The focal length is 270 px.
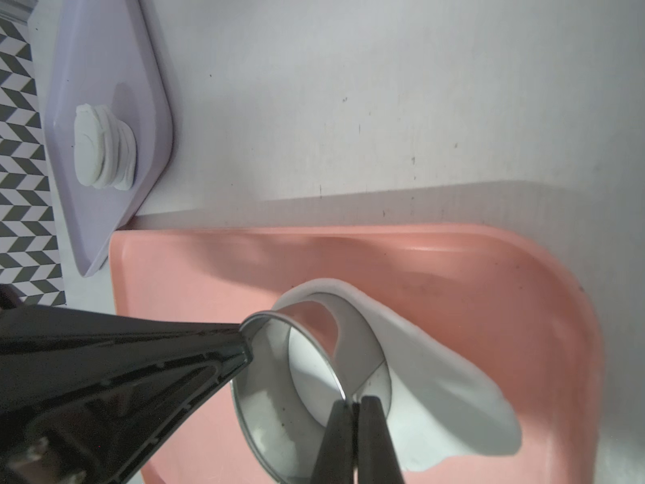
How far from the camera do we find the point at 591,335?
0.266 ft

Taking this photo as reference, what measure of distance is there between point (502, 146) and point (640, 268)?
51mm

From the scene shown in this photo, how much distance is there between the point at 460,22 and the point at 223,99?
14.2 centimetres

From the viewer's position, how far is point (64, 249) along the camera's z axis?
1.738 feet

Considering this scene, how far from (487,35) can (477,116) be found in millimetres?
24

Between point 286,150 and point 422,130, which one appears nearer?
point 422,130

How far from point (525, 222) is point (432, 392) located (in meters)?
0.070

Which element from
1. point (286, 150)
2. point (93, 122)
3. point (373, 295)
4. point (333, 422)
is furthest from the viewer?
point (93, 122)

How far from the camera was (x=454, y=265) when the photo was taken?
102 millimetres

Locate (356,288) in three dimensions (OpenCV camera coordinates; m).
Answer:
(0.016, 0.021, 0.124)

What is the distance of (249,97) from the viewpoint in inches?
6.52

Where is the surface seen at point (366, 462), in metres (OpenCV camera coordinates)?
(0.011, 0.049, 0.062)

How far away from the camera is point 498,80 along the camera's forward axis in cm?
9.0

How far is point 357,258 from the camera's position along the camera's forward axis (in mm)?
125

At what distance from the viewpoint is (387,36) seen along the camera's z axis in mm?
113

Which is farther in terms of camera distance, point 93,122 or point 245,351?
point 93,122

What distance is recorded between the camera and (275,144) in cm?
15.4
